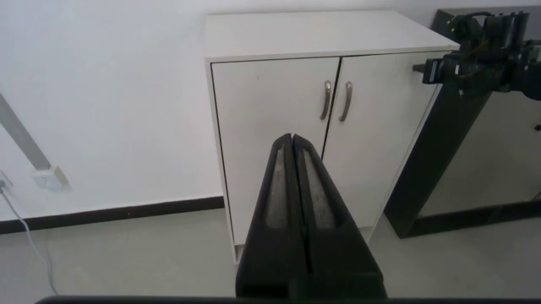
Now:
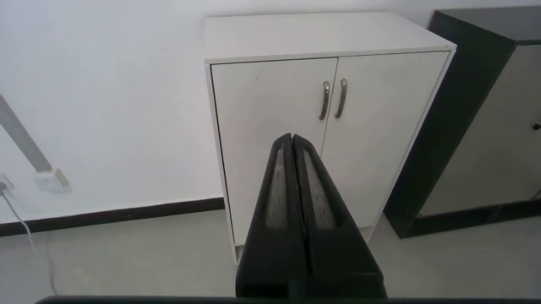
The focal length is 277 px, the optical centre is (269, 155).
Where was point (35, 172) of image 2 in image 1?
[34, 170]
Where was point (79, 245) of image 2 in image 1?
[78, 243]
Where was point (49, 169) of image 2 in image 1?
[48, 167]
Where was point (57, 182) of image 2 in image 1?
[56, 180]
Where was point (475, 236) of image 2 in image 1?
[475, 237]
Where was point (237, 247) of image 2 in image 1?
[236, 247]
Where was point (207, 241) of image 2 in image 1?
[207, 241]
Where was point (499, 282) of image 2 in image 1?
[499, 283]
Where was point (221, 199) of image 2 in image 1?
[221, 198]
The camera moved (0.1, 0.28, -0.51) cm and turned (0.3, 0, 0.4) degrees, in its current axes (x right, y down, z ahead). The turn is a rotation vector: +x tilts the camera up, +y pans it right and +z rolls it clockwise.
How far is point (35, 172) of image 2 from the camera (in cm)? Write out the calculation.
In image 1: (34, 170)
Lens distortion: small
Corrected for the turn = (34, 170) rotated by (-0.3, 0, -0.4) degrees = (34, 173)
Shift in x = 34 - 35 = -1 px, too small to triangulate
Depth ≈ 102.3 cm
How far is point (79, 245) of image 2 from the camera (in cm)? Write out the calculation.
In image 1: (78, 243)
Lens distortion: small
Corrected for the turn = (78, 243) rotated by (-0.3, 0, -0.4) degrees = (78, 246)
Shift in x = 78 - 79 = -1 px, too small to triangulate
Depth ≈ 118.2 cm
